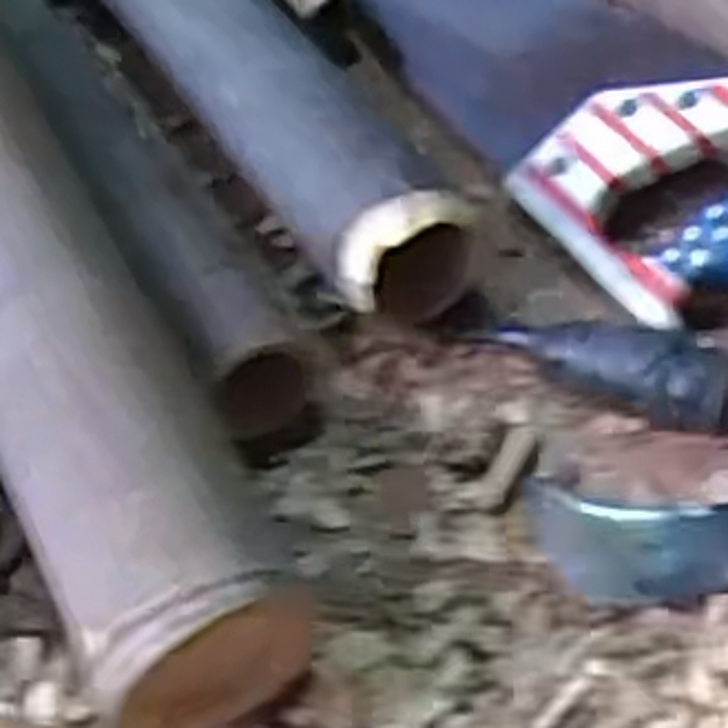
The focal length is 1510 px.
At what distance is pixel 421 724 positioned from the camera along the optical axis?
1.810 feet

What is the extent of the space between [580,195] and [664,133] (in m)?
0.05

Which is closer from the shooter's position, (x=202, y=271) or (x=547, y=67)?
(x=202, y=271)

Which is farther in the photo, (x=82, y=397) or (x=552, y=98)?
(x=552, y=98)

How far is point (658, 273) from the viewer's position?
0.64m

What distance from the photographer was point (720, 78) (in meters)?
0.66

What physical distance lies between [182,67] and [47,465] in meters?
0.26

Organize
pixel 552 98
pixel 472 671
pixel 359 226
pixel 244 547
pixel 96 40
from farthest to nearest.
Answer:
pixel 96 40 > pixel 552 98 > pixel 359 226 > pixel 472 671 > pixel 244 547

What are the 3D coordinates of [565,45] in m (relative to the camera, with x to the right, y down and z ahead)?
(0.097, -0.154, 0.718)

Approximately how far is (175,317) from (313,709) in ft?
0.52

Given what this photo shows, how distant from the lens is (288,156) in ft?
2.20

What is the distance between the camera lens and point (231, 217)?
0.73 metres

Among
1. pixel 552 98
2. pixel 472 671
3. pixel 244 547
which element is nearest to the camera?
pixel 244 547

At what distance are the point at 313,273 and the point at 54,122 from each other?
13.5cm

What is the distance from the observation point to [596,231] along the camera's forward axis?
66.8 cm

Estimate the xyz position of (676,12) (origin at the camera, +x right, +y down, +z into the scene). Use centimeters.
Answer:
(15.1, -17.1, 71.3)

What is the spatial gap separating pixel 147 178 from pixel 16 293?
0.15 meters

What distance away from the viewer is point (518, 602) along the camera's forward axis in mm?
580

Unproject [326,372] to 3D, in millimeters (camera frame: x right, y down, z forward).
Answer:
(-16, 3, 657)

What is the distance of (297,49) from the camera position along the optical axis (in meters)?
0.72

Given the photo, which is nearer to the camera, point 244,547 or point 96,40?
point 244,547

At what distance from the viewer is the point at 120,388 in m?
0.54

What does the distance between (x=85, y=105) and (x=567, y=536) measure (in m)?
0.33
